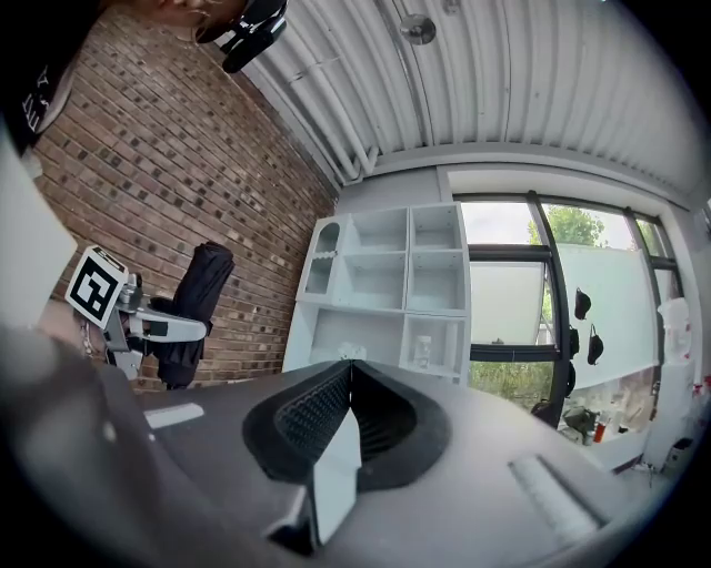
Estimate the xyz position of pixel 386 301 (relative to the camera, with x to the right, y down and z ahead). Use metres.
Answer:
(0.213, 0.142, 1.055)

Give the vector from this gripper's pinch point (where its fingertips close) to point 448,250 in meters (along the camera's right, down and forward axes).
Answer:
(0.478, -0.195, 0.650)

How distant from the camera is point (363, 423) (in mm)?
84

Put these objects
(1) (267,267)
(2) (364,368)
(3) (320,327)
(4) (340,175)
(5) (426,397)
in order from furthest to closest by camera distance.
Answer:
(4) (340,175)
(3) (320,327)
(1) (267,267)
(2) (364,368)
(5) (426,397)

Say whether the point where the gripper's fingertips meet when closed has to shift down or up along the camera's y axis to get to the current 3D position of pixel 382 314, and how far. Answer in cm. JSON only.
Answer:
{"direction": "down", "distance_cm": 14.6}

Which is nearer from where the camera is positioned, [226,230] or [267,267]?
[226,230]

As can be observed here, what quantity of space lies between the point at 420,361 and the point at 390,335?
341 millimetres

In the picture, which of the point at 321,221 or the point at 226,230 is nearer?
the point at 226,230

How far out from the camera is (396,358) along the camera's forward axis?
0.943 metres

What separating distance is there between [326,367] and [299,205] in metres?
1.346

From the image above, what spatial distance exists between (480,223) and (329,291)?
153.9cm

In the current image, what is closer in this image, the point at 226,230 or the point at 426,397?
the point at 426,397

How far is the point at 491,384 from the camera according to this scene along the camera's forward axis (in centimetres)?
95.4

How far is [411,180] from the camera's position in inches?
55.49

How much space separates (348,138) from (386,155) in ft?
1.900

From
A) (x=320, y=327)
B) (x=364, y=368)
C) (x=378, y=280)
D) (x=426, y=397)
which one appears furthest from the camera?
(x=320, y=327)

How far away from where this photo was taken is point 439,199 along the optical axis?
48.05 inches

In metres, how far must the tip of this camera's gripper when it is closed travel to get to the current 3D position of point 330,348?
1.135

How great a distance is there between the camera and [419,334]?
3.110 ft

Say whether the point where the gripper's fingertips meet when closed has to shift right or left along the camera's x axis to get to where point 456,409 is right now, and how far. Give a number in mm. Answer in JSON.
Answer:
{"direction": "right", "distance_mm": 48}

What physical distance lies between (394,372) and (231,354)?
1033 mm

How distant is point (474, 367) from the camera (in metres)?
1.049

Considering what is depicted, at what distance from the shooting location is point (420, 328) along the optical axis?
954 mm

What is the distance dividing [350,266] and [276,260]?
0.498m

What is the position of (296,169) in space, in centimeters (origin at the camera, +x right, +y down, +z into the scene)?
(-44.3, -86.3, 114.5)

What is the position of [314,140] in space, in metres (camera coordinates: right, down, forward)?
(-0.302, -1.118, 1.110)

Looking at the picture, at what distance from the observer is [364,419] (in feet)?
0.276
